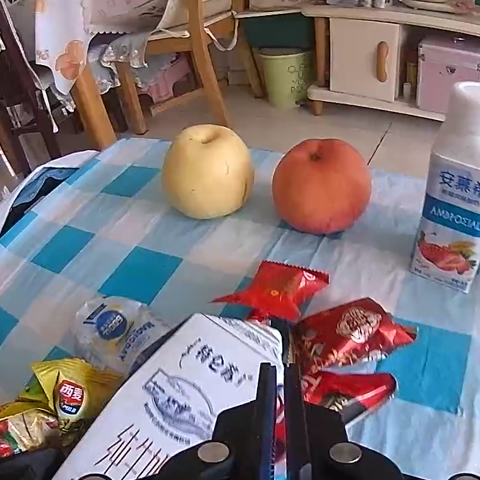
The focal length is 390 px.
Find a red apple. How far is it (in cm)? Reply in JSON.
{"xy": [323, 180], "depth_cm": 26.8}
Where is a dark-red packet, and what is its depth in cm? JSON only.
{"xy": [354, 331], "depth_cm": 20.8}
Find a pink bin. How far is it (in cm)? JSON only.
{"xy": [449, 60], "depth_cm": 98.3}
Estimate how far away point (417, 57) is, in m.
1.09
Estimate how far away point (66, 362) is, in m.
0.17
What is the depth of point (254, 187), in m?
0.36
